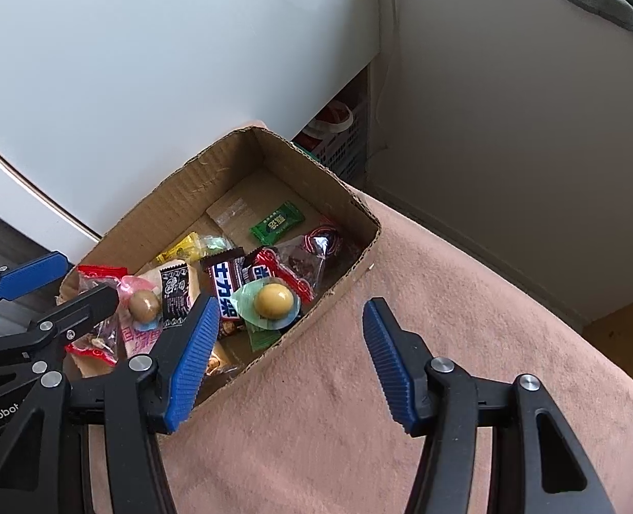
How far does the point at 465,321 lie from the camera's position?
24.6 centimetres

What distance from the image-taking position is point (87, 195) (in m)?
0.251

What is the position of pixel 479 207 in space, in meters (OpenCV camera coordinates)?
(0.453, -0.124, 0.785)

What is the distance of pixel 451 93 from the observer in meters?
0.549

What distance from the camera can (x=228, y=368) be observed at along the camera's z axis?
218 mm

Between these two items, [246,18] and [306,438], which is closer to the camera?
[306,438]

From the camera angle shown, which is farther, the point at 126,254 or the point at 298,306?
the point at 126,254

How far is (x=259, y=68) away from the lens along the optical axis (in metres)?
0.348

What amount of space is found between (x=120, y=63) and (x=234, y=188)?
0.566ft

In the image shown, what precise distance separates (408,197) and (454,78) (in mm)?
491

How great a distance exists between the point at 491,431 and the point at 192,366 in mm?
252

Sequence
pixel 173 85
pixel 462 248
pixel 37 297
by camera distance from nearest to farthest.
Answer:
pixel 173 85
pixel 37 297
pixel 462 248

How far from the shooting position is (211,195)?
0.301 m

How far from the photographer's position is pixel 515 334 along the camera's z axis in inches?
9.25

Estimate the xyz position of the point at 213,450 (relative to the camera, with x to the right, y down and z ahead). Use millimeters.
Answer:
(-82, 168, 224)

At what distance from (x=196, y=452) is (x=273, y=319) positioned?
0.474 ft

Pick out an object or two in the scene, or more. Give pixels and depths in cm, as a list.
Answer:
- chocolate bar (227, 293): 25.3 cm
- pink blanket (337, 402): 23.5 cm
- yellow egg (272, 300): 22.6 cm

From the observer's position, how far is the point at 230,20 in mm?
265
